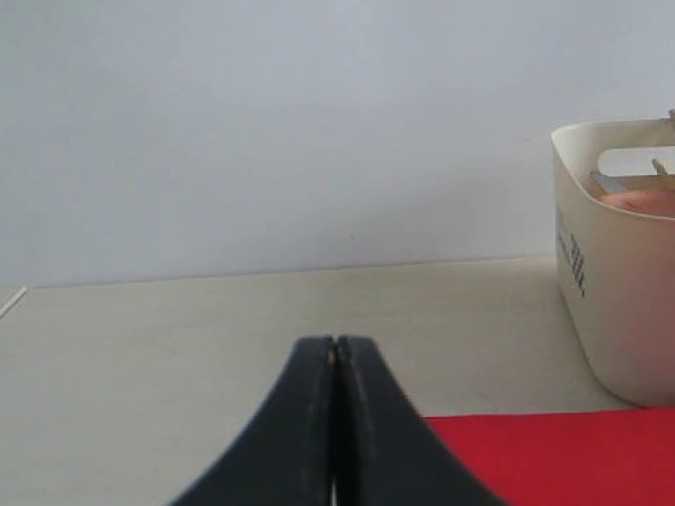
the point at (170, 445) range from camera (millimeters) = 459
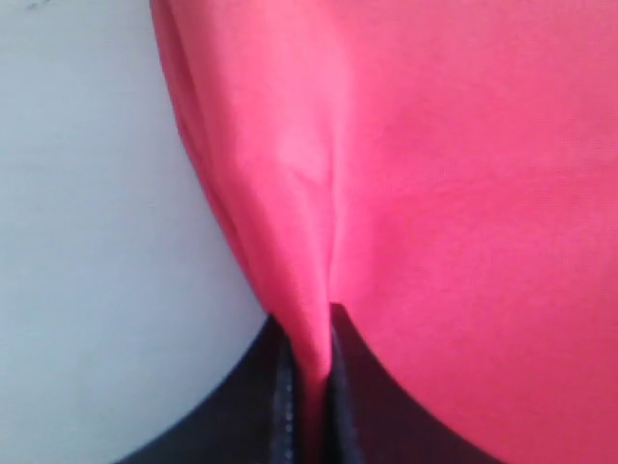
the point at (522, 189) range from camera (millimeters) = 154
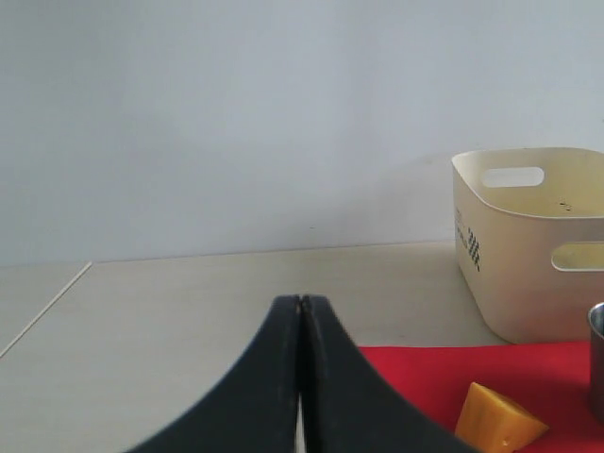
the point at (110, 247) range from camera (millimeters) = 726
